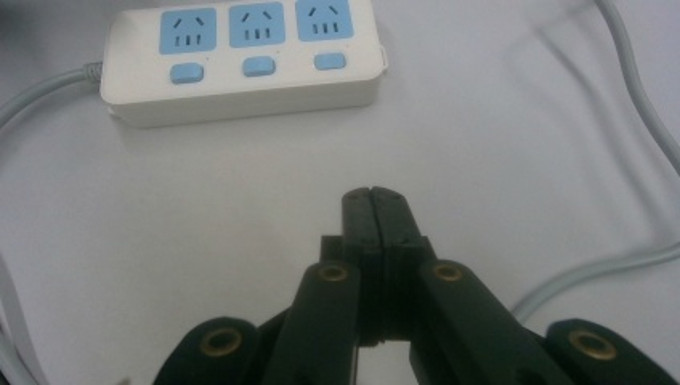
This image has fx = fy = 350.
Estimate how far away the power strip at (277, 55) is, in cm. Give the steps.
Real span: about 16.5 cm
Edges: (103, 71), (381, 47)
Span in the image = sqrt((381 - 103)^2 + (71 - 47)^2) = 279 px
Distance = focal length * real span / span in the image = 350 * 16.5 / 279 = 20.7 cm
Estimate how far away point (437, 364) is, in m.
0.06
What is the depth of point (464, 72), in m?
0.24
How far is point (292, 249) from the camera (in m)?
0.20
